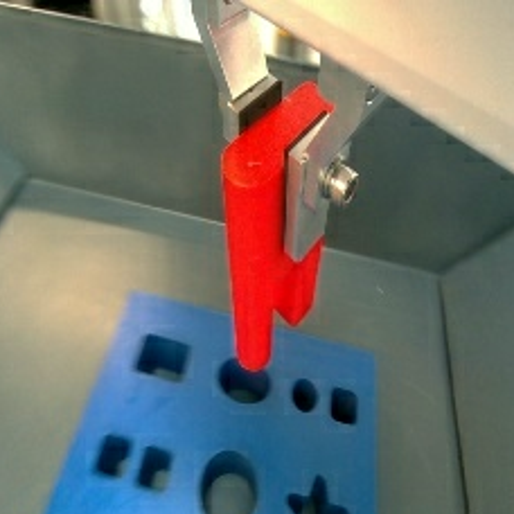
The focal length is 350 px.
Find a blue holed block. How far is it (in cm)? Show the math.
Pixel: (183, 461)
Edge pixels: (77, 435), (375, 435)
Size in the image = 375 - 77 = 298 px
True size ≈ 23.2 cm
Distance = focal length · true size / size in the image = 350 · 23.2 / 298 = 27.2 cm
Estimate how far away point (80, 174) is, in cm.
44.4
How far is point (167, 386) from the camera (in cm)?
28.8
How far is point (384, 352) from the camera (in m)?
0.374
